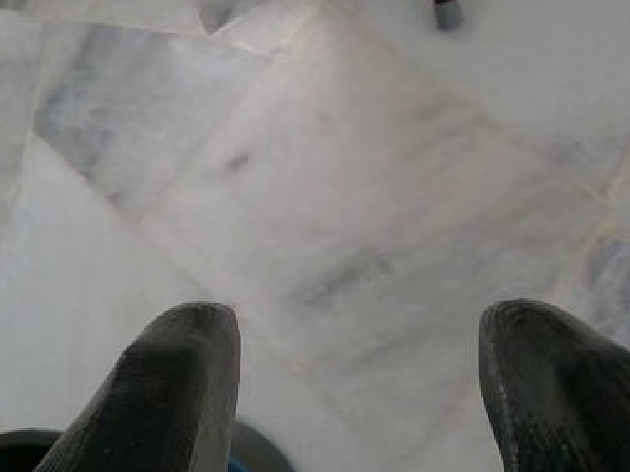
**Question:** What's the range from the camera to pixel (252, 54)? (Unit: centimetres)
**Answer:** Approx. 73.5cm

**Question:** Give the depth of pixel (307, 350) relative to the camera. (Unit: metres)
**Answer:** Approx. 0.689m

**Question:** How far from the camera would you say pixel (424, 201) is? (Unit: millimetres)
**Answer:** Approx. 668mm

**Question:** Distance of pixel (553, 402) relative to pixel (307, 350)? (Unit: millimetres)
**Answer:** Approx. 626mm

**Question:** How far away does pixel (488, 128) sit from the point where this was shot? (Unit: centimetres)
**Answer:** Approx. 65.5cm

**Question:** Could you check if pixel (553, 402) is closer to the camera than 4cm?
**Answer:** No

